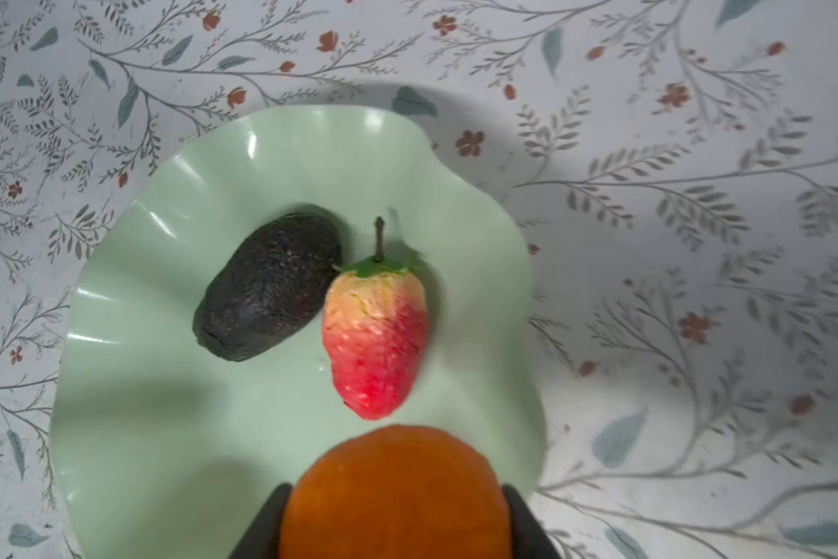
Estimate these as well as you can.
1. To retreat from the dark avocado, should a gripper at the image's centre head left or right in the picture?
Right.
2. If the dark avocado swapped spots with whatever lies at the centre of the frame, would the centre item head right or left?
Left.
